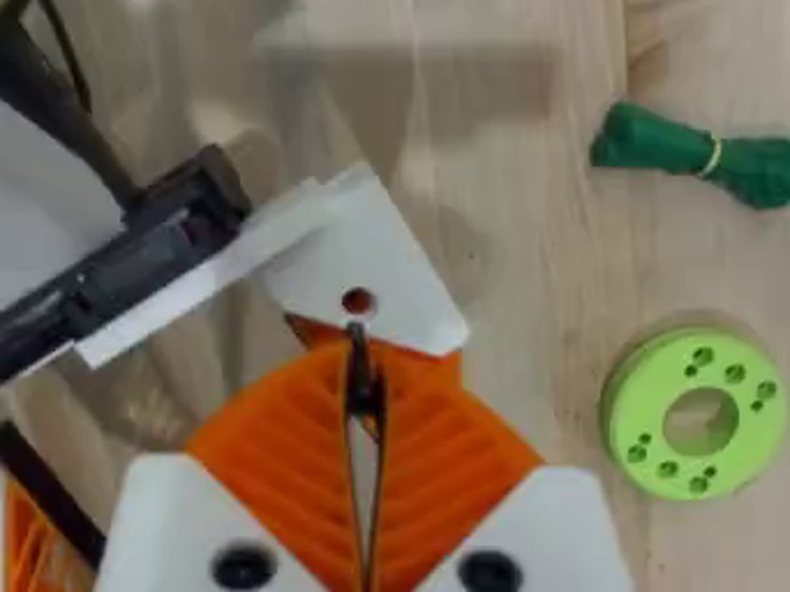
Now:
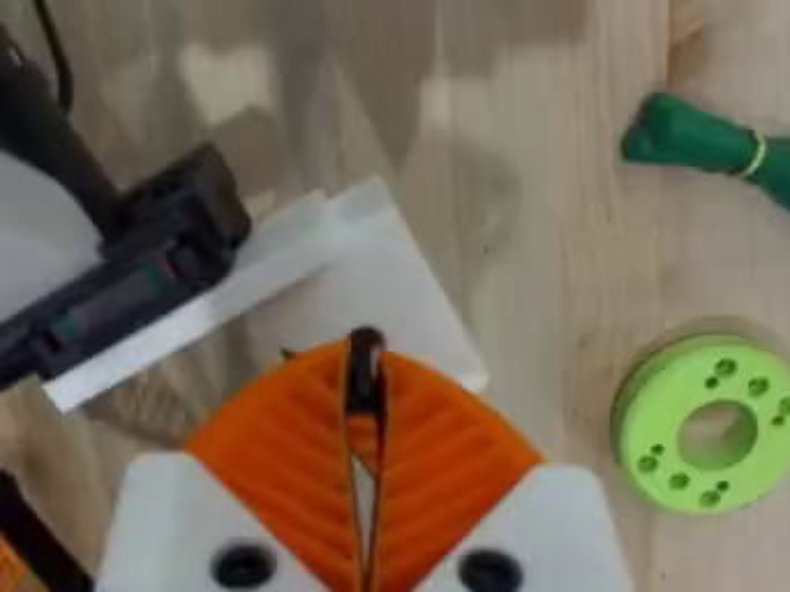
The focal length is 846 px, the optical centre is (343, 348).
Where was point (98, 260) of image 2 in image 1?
[120, 229]
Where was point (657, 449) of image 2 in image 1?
[644, 438]
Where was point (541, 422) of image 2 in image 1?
[534, 416]
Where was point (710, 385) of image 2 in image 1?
[689, 373]
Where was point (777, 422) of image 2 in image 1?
[756, 407]
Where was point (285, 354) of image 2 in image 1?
[287, 317]
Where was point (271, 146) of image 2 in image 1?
[270, 162]
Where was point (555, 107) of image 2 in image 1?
[527, 121]
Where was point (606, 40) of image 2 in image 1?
[569, 58]
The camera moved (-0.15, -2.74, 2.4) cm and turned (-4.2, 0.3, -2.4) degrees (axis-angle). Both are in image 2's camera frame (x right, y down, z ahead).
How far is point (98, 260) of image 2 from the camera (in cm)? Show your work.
In image 1: (120, 229)
Lens distortion: small
Corrected for the turn = (120, 229) rotated by (4.2, -0.3, 2.4) degrees = (119, 155)
Parallax in y = 155 − 260 = -105 px
Pixels from centre = 155 − 348 = -193 px
Depth = (focal length × move down − pixels from centre × move ahead) / parallax = (846 × (-2.74) − (-193) × 2.4) / (-105) = (-2318.04 − (-463.2)) / (-105) = -1854.84 / (-105) = 17.7 cm
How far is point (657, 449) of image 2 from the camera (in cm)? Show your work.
In image 1: (644, 438)
Lens distortion: small
Corrected for the turn = (644, 438) rotated by (4.2, -0.3, 2.4) degrees = (635, 388)
Parallax in y = 388 − 449 = -61 px
Pixels from centre = 388 − 348 = 40 px
Depth = (focal length × move down − pixels from centre × move ahead) / parallax = (846 × (-2.74) − 40 × 2.4) / (-61) = (-2318.04 − 96) / (-61) = -2414.04 / (-61) = 39.6 cm
